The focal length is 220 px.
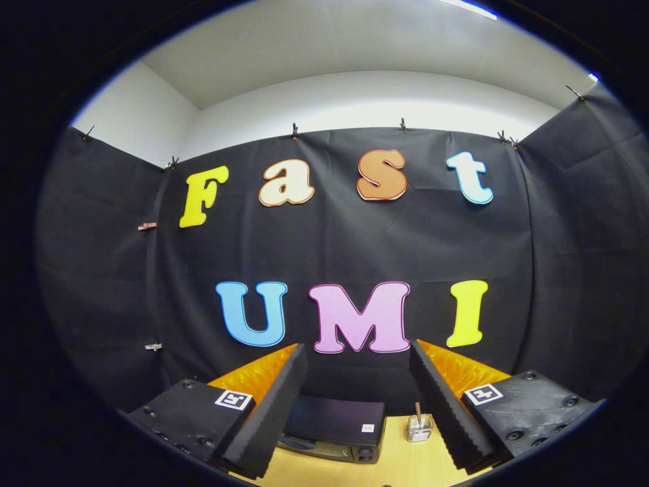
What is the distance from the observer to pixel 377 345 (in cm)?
66.3

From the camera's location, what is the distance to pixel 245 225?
0.839 m

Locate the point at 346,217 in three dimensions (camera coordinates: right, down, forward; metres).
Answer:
(0.075, -0.104, 0.754)

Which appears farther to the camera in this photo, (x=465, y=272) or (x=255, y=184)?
(x=255, y=184)

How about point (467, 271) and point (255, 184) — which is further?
point (255, 184)

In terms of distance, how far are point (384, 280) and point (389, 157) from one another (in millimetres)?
538

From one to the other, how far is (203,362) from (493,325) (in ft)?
4.339

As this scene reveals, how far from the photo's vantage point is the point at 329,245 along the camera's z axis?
75.8cm

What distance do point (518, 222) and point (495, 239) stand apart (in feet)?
0.508

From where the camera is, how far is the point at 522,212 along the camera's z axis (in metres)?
0.598

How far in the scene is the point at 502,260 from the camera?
1.981ft

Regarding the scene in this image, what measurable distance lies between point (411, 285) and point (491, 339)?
434 millimetres

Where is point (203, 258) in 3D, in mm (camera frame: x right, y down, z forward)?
(-555, 74, 872)

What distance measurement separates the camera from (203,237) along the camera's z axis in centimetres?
88.7

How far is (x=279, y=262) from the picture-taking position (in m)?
0.794

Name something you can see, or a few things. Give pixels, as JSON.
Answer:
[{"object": "wooden worktop", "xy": [397, 467]}, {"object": "small clear jar", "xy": [420, 427]}, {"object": "toaster oven", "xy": [334, 427]}]

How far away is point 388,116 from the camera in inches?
35.10
